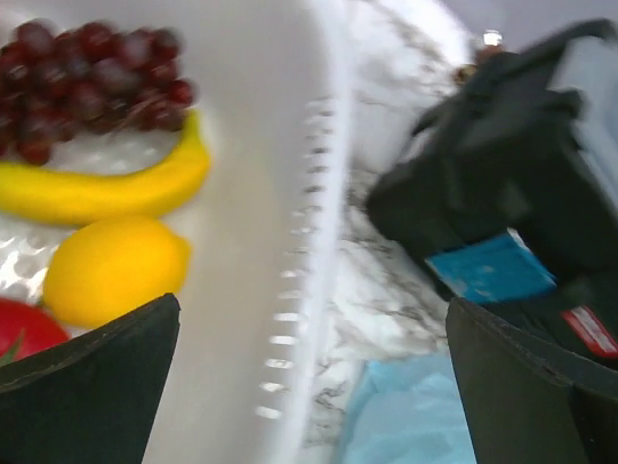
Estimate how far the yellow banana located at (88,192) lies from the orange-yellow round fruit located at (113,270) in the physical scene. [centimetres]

5.4

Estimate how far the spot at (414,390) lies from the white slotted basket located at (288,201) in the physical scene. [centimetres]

22.2

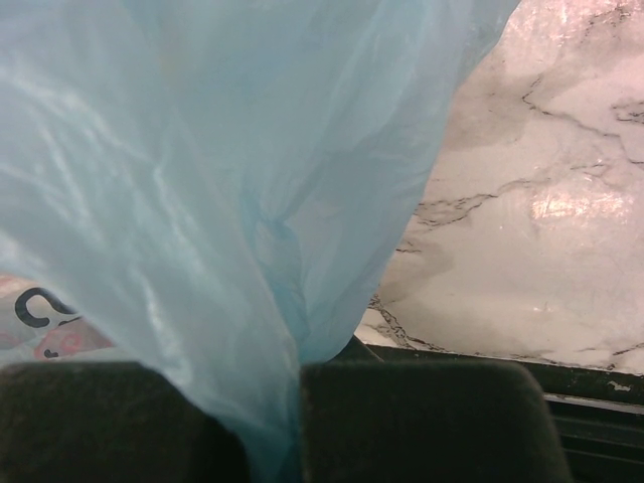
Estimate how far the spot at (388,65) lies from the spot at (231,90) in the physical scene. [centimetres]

6.2

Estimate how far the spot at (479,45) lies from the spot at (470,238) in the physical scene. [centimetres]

7.9

